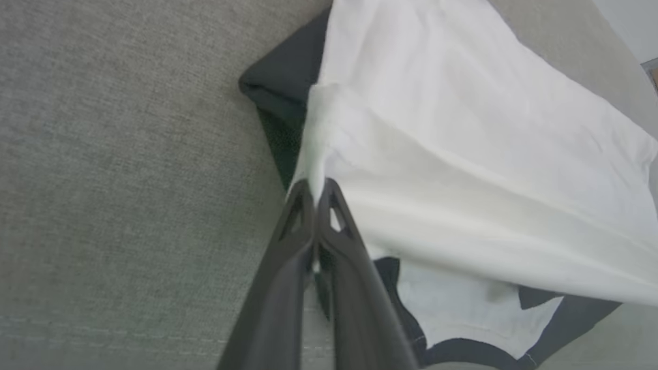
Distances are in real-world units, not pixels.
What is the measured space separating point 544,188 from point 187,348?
0.253 meters

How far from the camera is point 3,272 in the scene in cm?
10.0

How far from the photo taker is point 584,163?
0.981ft

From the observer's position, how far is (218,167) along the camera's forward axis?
5.40 inches

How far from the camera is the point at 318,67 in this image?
14.8cm

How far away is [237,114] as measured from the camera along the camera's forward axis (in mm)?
141

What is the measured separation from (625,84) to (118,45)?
592 millimetres

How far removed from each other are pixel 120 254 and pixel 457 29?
0.725ft

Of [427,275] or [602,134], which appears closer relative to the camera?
[427,275]

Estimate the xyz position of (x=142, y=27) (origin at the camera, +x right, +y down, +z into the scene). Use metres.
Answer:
(-0.073, -0.062, 0.121)

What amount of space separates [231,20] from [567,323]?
34.2cm

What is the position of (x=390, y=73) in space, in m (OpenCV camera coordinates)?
(0.030, -0.056, 0.165)

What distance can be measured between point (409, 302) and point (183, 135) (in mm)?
149

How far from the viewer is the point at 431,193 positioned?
0.178 m

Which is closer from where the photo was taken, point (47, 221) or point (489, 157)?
point (47, 221)

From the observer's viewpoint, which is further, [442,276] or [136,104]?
[442,276]

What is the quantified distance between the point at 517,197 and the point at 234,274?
17.8 cm

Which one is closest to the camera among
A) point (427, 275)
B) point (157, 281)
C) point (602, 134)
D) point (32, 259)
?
point (32, 259)

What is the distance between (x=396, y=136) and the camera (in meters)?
0.154

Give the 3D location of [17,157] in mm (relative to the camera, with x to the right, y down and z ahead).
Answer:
(-104, -9, 101)

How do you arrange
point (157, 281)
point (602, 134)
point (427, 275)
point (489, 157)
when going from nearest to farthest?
point (157, 281), point (427, 275), point (489, 157), point (602, 134)

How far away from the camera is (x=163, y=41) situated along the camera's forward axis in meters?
0.125

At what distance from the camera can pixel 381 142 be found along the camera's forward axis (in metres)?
0.151
